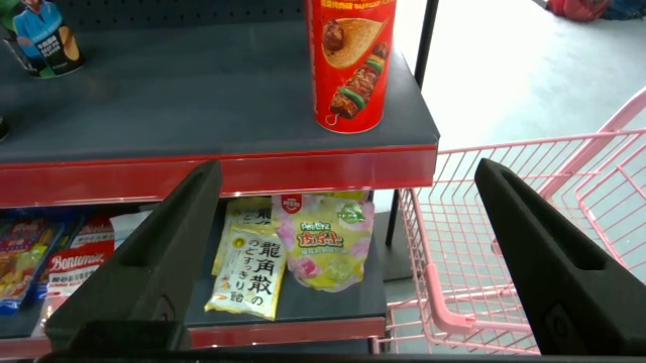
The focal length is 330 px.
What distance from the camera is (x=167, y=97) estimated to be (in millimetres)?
347

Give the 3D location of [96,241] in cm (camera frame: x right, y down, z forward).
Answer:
(-47.2, 11.9, 67.6)

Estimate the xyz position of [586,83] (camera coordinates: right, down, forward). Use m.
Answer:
(1.718, -0.661, 2.079)

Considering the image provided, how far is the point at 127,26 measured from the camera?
468mm

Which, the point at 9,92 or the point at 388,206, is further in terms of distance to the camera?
the point at 388,206

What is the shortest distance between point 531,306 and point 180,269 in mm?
99

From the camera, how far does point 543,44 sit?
2363 millimetres

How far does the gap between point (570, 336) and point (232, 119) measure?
0.976 ft

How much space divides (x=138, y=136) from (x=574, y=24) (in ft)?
11.04

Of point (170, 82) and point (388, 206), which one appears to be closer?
point (170, 82)

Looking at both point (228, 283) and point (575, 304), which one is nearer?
point (575, 304)

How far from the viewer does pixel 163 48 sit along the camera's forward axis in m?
0.43

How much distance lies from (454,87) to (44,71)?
2118mm

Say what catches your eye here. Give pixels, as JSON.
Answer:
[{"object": "pink wire cart", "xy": [452, 321]}]

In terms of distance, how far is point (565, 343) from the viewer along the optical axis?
7.8 cm

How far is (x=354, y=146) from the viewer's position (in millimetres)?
291

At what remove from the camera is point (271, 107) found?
1.086 ft

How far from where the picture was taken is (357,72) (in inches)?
9.95
